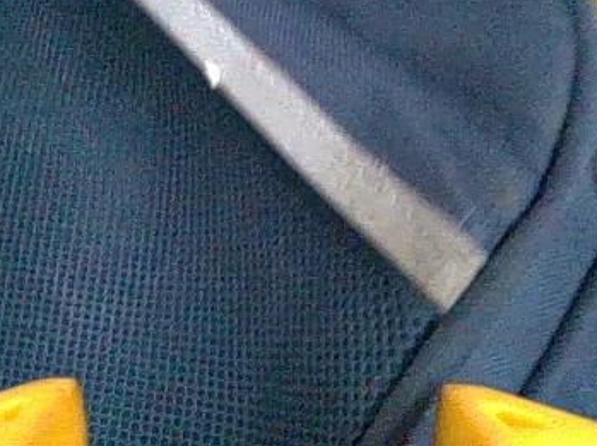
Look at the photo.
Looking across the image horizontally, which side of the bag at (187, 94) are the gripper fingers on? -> Right.
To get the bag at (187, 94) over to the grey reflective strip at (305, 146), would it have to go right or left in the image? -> Right.
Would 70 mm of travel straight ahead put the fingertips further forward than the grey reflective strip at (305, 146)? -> Yes.
